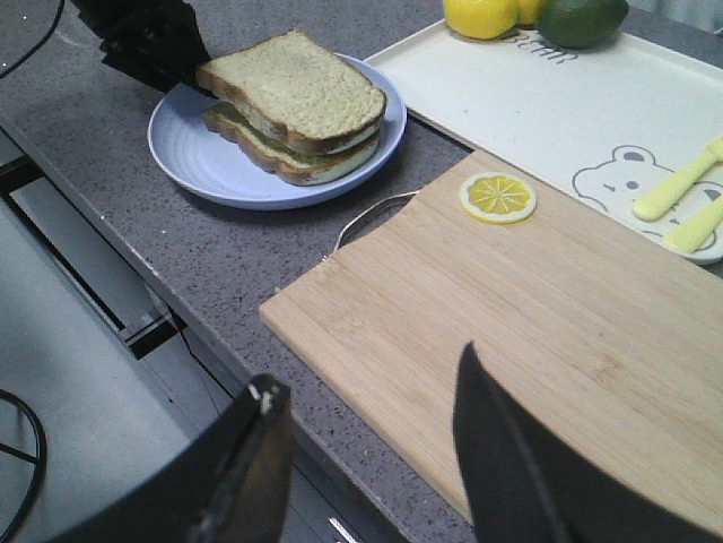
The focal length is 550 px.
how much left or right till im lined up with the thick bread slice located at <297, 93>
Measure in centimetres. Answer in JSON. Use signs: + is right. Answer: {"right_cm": -5.6}
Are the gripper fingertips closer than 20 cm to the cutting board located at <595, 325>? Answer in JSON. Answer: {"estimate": false}
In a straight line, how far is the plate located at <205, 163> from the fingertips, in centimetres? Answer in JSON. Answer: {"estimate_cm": 41.2}
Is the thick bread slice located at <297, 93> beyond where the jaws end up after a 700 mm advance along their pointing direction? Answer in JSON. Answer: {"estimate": false}
